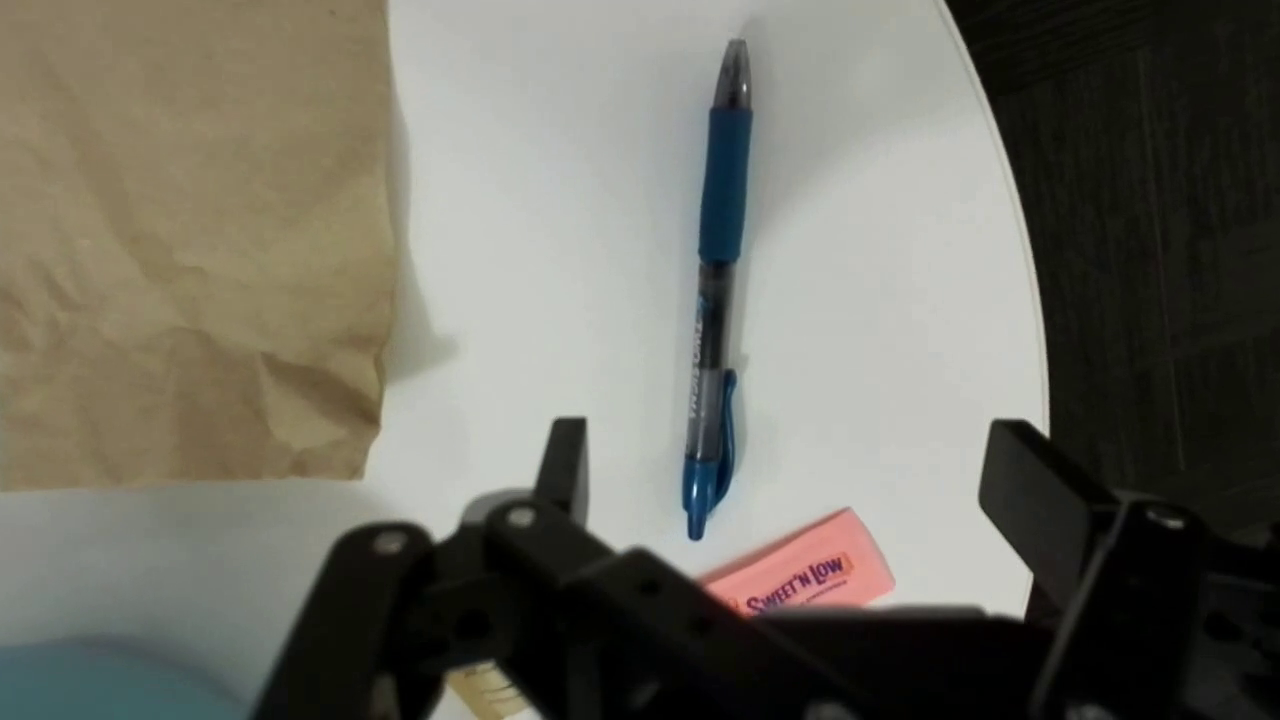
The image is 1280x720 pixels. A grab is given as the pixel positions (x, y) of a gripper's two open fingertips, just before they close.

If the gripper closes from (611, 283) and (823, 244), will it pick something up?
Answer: Yes

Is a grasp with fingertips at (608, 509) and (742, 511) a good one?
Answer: No

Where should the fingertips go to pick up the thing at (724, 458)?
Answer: [[655, 314], [768, 317]]

